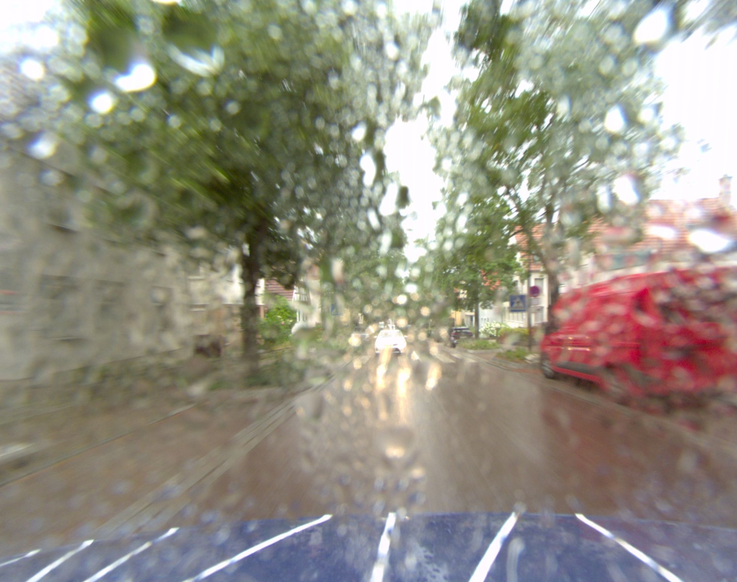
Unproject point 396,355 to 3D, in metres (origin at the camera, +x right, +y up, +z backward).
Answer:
(1.62, -3.59, -19.57)

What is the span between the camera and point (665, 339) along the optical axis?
556 cm

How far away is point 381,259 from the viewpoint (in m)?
45.1

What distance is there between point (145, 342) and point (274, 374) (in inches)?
186

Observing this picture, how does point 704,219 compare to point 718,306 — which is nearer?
point 718,306

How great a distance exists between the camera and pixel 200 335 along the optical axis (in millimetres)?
18073

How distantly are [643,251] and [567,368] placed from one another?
46.1 ft

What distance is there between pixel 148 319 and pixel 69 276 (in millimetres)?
3128

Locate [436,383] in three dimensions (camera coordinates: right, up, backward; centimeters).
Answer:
(211, -282, -1071)

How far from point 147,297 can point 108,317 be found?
138cm

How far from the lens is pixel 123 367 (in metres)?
10.8

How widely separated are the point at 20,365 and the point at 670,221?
32.4m

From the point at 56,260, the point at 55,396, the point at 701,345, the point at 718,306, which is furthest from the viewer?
the point at 56,260

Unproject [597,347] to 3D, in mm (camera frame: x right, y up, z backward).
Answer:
(4706, -1146, -7032)

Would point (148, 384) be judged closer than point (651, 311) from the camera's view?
No

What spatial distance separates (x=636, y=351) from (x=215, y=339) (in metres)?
17.0

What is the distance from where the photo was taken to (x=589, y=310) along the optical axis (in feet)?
24.6

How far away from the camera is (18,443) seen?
5711mm

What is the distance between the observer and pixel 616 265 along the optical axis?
2046 cm

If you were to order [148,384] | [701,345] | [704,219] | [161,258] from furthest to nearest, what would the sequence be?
[704,219] → [161,258] → [148,384] → [701,345]

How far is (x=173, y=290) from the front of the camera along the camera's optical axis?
45.3ft

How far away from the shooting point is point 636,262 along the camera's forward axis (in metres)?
18.8

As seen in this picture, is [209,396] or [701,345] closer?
[701,345]
